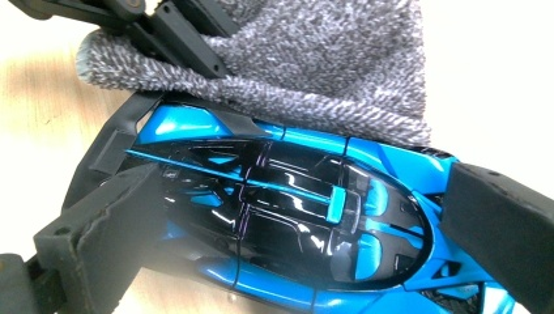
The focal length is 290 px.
The distance from the camera to the glossy blue-and-black toy car @ (x=288, y=221) comes out to 3 inches.
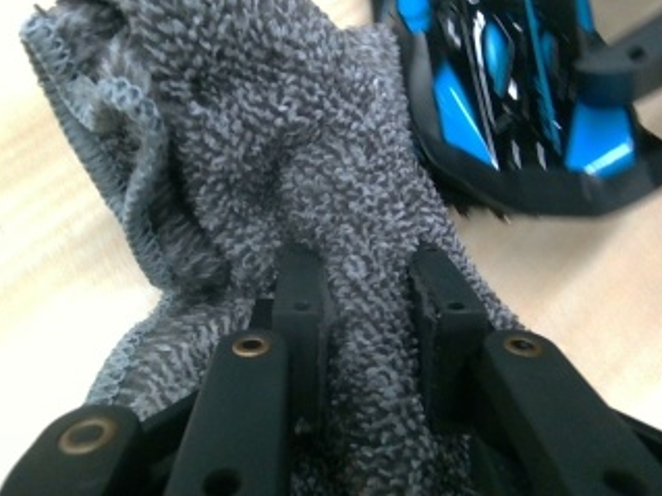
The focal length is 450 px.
The distance from the camera to the grey terry cloth @ (x=291, y=154) comes out to 3 inches.
